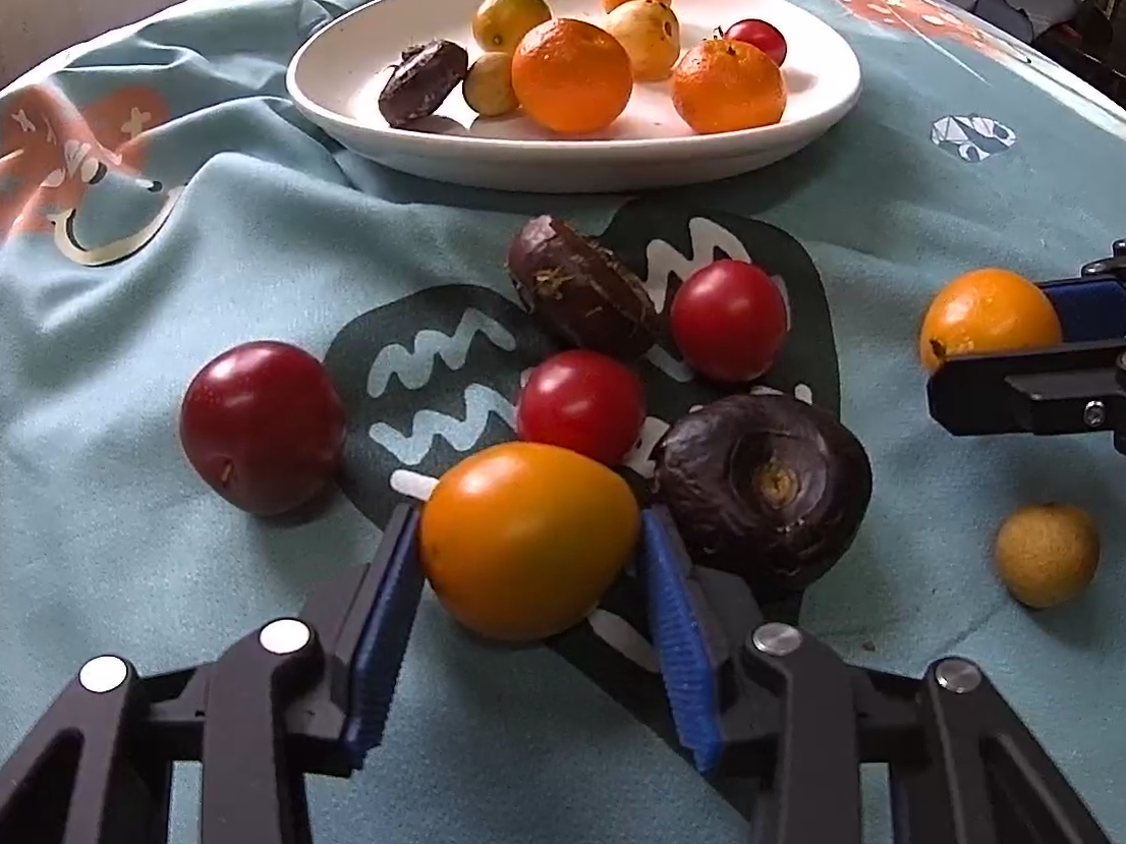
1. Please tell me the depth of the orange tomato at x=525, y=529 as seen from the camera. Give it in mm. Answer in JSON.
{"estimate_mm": 103}
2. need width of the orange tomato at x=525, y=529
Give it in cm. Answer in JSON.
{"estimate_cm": 3.6}
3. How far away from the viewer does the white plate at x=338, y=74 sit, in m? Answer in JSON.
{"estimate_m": 0.267}
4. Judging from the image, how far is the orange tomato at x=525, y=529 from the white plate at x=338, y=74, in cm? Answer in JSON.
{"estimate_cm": 24.9}
